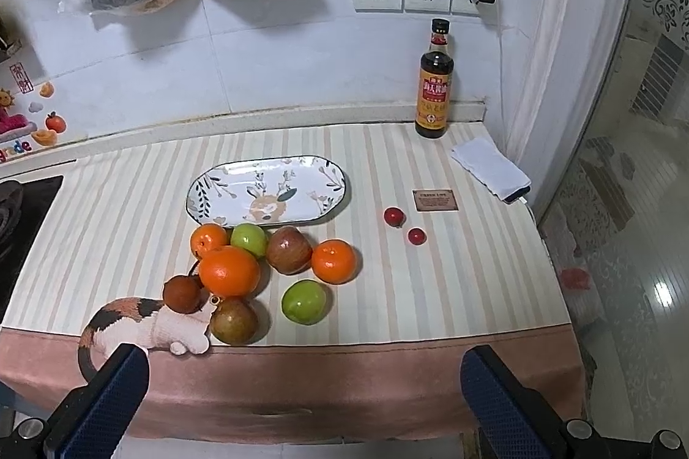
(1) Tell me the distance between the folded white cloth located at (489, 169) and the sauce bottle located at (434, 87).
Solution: 18.1 cm
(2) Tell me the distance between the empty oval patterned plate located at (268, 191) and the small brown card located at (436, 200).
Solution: 29.0 cm
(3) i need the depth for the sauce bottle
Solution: 61.8 cm
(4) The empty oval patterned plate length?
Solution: 28.3 cm
